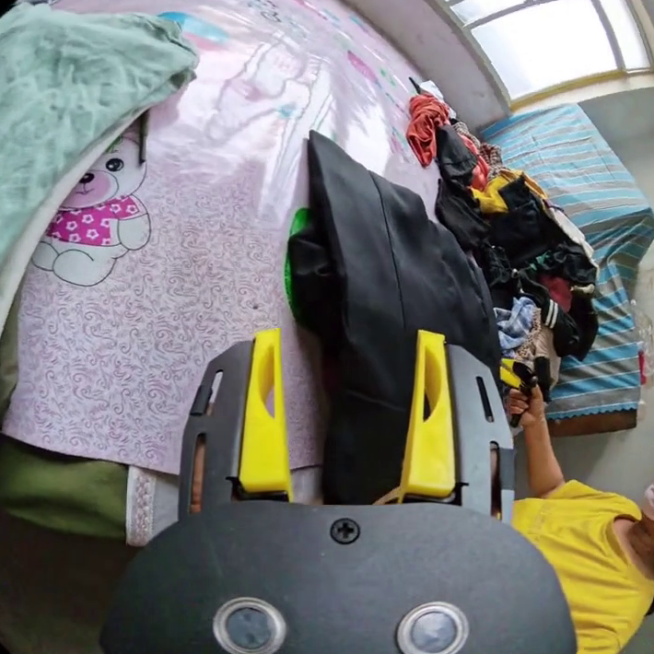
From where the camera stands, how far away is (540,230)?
98.9cm

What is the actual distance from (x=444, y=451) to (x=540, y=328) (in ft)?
3.618

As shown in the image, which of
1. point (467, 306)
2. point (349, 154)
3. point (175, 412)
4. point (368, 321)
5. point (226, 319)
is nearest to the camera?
point (175, 412)

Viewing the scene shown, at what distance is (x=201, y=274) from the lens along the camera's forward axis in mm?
217

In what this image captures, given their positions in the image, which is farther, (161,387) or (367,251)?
(367,251)

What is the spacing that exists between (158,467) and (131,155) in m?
0.294

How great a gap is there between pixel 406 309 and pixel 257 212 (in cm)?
22.0

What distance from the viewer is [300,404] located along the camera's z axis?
25.1 cm

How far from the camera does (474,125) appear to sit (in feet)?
6.323

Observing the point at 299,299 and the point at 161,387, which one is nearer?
the point at 161,387

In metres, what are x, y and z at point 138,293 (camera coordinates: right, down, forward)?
(-0.159, -0.029, 0.186)

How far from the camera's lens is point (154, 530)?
0.485 feet

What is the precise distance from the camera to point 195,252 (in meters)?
0.219

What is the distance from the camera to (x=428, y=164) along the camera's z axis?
0.715 meters

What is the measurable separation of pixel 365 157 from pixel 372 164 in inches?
0.91

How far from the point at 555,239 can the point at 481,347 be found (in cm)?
99.4

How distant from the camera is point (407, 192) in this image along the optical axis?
0.445 m

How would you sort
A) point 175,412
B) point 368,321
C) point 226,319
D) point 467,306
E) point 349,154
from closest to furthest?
point 175,412 → point 226,319 → point 368,321 → point 349,154 → point 467,306

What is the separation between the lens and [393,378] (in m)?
0.278

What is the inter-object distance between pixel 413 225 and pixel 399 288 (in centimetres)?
18.7

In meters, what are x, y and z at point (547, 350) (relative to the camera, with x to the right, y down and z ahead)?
(0.915, 0.090, 0.836)

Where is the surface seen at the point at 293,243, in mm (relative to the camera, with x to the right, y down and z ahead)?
(-36, -88, 265)

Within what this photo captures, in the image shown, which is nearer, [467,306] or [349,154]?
[349,154]
